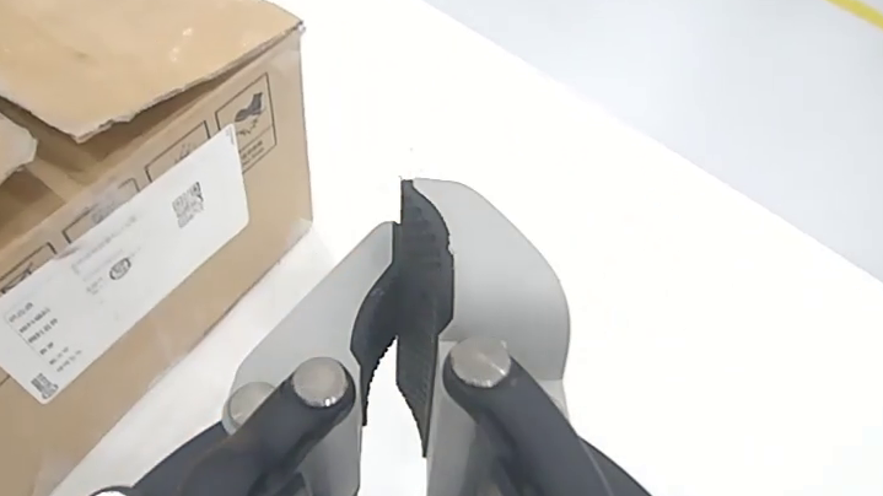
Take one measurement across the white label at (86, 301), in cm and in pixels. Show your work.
True size ≈ 12.6 cm
Endpoints: (1, 366), (242, 183)
Size in the image = √((242 − 1)² + (366 − 183)²) = 303 px
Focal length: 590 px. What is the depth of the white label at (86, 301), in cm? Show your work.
Depth = focal length × true size ÷ size in the image = 590 × 12.6 ÷ 303 = 24.5 cm
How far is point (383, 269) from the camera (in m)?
0.114
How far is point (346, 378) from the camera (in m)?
0.085
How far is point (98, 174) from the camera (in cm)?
21.7
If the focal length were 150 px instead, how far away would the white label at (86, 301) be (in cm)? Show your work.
Depth = focal length × true size ÷ size in the image = 150 × 12.6 ÷ 303 = 6.2 cm
